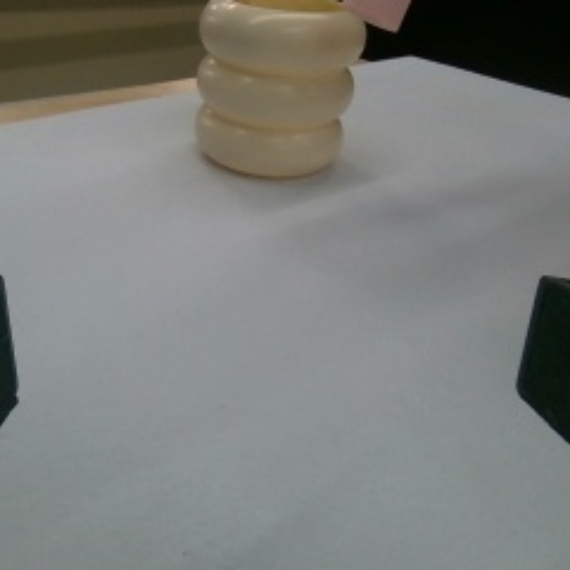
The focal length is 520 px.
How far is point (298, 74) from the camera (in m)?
0.30
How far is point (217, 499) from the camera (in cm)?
15.5
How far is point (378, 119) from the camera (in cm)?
45.6
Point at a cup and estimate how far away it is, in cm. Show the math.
Position in the image: (279, 100)
Edges: (197, 84), (351, 91)
Size in the image = sqrt((351 - 197)^2 + (91 - 84)^2) = 154 px
Actual size ≈ 9.7 cm
Depth = focal length * actual size / size in the image = 520 * 9.7 / 154 = 32.8 cm
